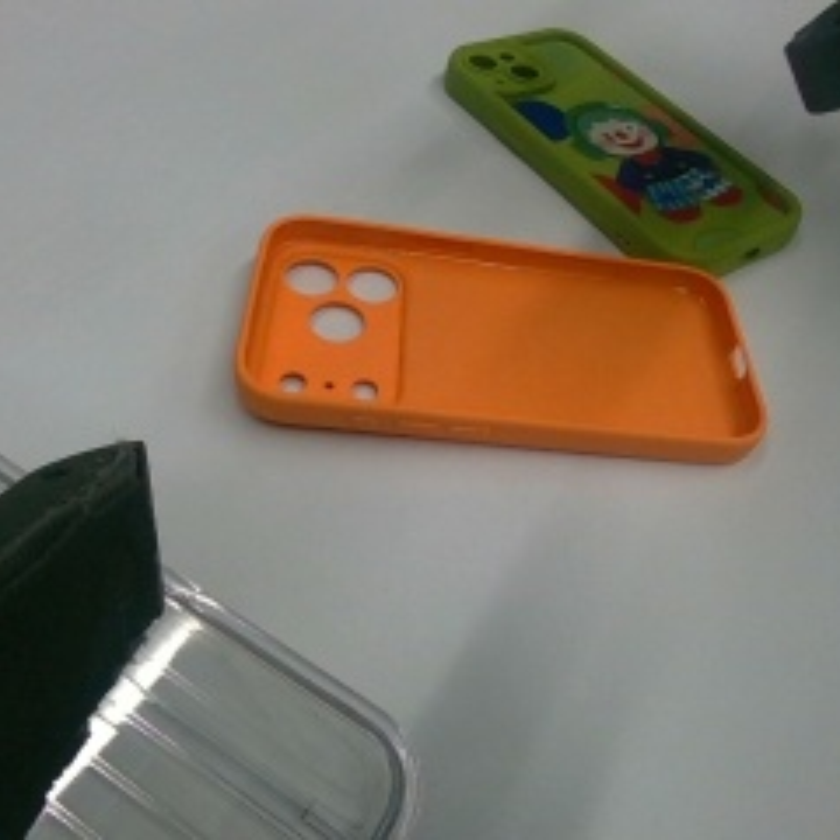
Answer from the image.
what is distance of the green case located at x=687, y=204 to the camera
27.6 centimeters
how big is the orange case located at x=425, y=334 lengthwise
15.5 centimeters
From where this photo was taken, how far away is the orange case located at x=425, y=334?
23.2 centimeters
